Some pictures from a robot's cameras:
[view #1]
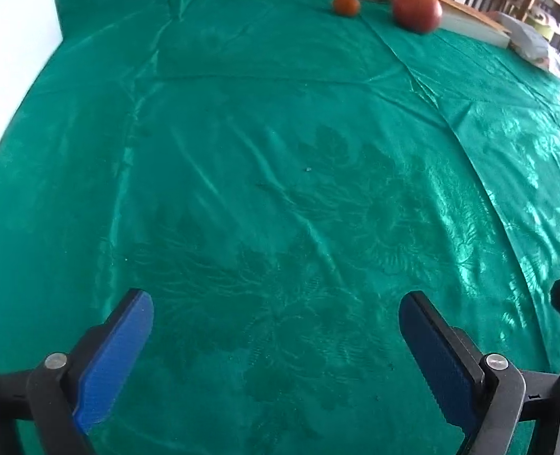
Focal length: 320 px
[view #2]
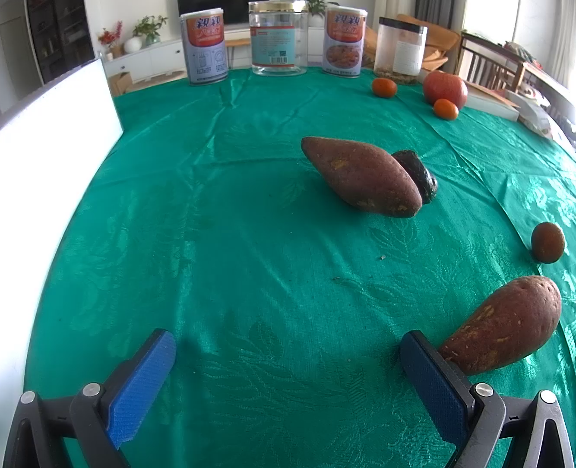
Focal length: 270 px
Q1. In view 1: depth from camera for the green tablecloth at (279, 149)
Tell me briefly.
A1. Estimated at 19.1 cm.

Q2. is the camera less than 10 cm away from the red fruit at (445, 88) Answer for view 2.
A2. no

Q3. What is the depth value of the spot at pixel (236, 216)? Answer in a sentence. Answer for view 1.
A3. It's about 16.3 cm away.

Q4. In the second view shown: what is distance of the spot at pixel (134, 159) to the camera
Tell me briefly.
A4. Roughly 20.8 cm.

